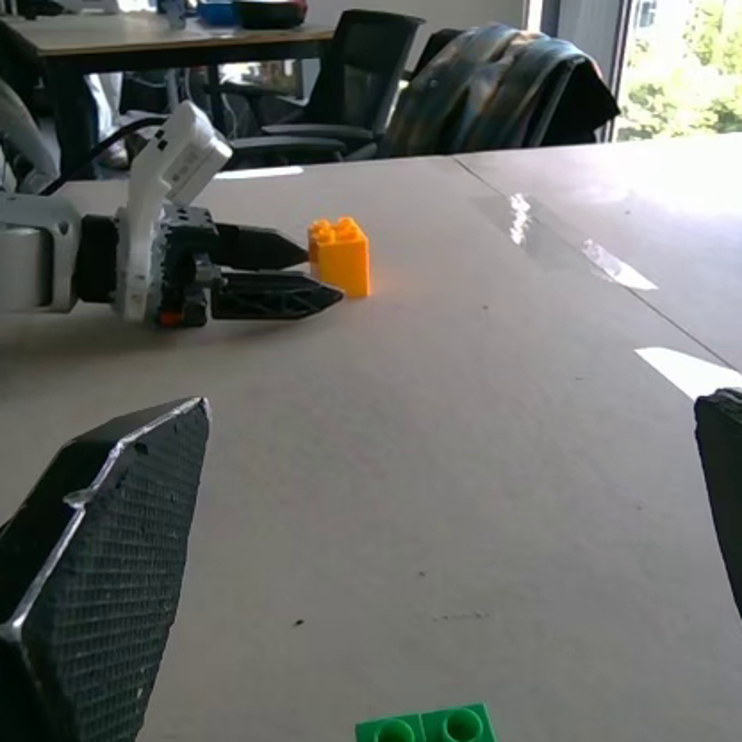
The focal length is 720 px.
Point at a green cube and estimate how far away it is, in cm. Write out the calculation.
Pixel: (428, 739)
Endpoints: (355, 734), (494, 734)
Span in pixels = 494 - 355 = 139 px
Physical span ≈ 3.1 cm
Distance = focal length × physical span / span in pixels = 720 × 3.1 / 139 = 16.1 cm
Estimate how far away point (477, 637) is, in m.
0.228
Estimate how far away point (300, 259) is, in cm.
45.4
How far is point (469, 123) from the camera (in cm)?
106.8
